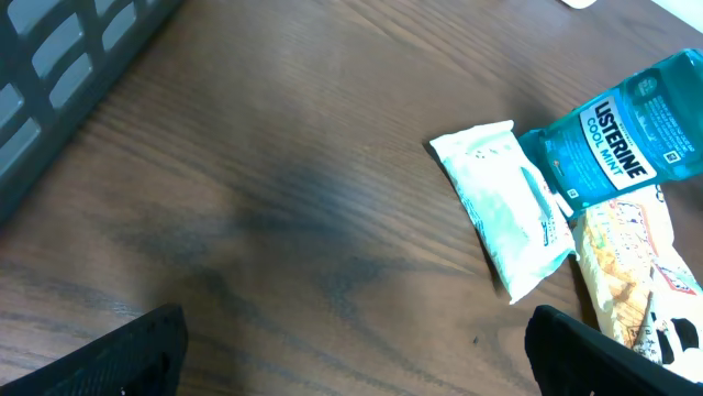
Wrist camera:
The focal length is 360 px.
distance from camera to the teal mouthwash bottle? The camera is separated from the teal mouthwash bottle by 223 mm.
distance from camera to the white wipes pack? The camera is separated from the white wipes pack by 236 mm.
distance from camera to the yellow snack bag? The camera is separated from the yellow snack bag by 263 mm.
how wide would u say the white wipes pack is The real-world width of the white wipes pack is close to 57 mm.
How long is the white wipes pack, as best you can tell? Physically, the white wipes pack is about 116 mm in length.
